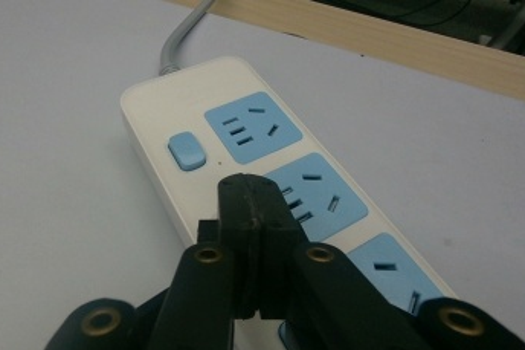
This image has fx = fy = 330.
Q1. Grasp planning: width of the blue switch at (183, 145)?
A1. Approximately 0.5in.

